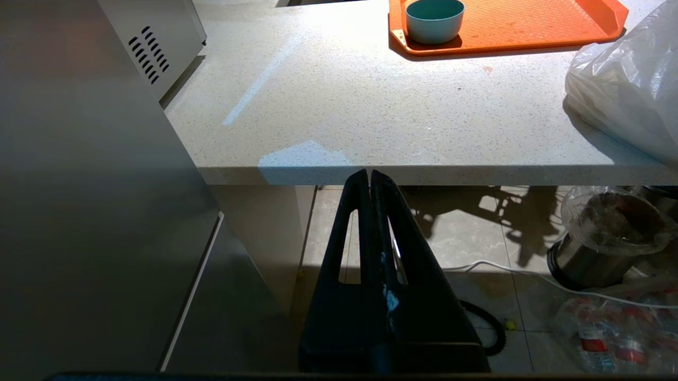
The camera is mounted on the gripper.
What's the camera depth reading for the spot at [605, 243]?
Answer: 0.918 m
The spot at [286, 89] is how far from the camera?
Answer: 0.615 m
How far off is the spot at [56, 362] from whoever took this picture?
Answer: 0.236 m
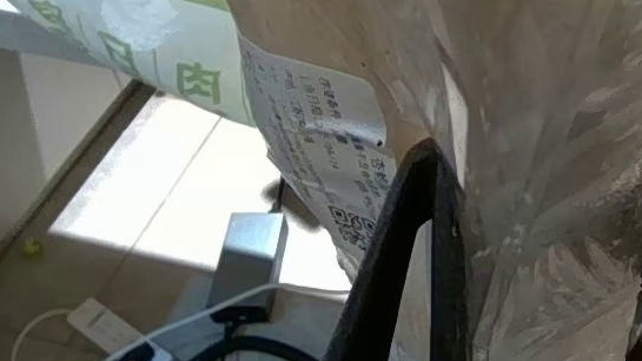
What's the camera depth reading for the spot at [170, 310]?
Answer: 1.364 m
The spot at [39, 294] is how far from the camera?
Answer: 1.441 m
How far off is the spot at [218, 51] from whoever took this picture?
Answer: 0.401 m
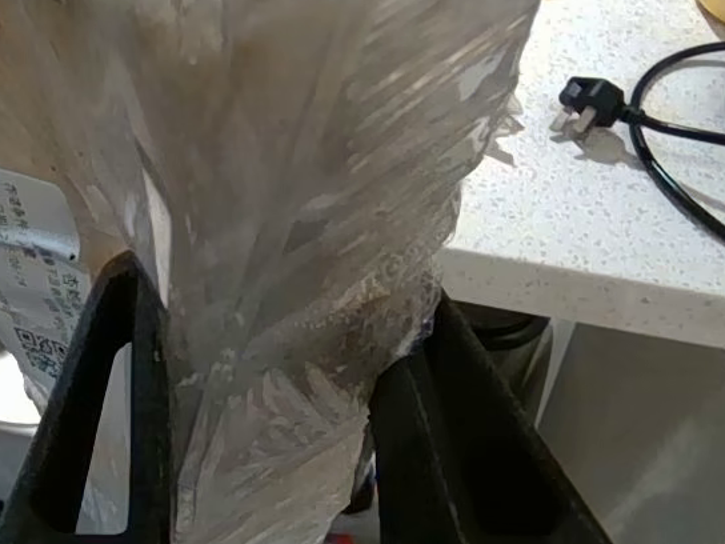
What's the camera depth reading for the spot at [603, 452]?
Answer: 0.904 m
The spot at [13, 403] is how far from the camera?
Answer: 1.248 m
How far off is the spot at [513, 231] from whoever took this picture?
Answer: 0.480 m
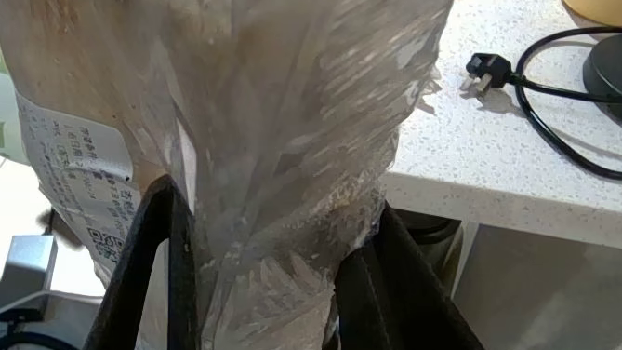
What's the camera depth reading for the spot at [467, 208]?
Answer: 0.476 m
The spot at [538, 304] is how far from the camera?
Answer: 0.772 m
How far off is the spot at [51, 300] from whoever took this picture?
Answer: 1.222 m
